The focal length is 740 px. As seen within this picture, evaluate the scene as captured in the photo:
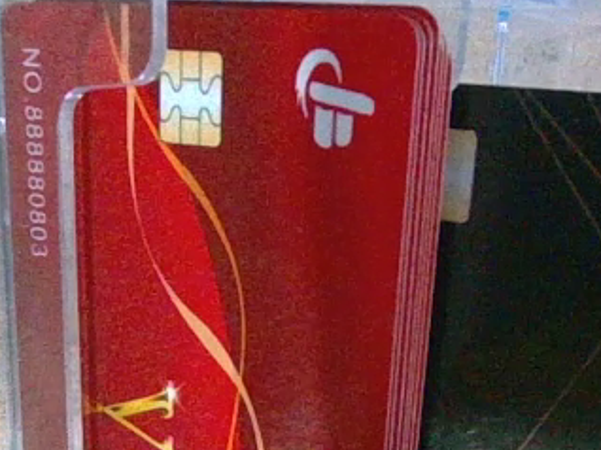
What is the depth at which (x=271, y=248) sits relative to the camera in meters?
0.090

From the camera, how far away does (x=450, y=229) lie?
0.085 meters

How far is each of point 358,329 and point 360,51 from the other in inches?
1.26

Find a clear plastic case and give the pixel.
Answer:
(25, 301)

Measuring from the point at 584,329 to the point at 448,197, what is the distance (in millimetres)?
22

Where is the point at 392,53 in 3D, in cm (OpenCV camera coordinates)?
(1.0, -1.8, 8.0)

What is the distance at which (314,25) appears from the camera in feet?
0.269

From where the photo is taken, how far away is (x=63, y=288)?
3.95 inches

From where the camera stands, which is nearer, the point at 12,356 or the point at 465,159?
the point at 465,159

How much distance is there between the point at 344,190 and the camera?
85 millimetres

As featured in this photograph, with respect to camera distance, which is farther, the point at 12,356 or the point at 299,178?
the point at 12,356

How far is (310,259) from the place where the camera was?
3.48 inches

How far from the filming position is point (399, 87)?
0.264 ft

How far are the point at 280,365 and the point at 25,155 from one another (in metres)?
0.043

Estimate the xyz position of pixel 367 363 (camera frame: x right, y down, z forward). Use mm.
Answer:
(8, 17, 88)

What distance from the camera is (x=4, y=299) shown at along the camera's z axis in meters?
0.106

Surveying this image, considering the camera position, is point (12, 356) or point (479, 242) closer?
point (479, 242)

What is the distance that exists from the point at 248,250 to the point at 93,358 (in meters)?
0.028
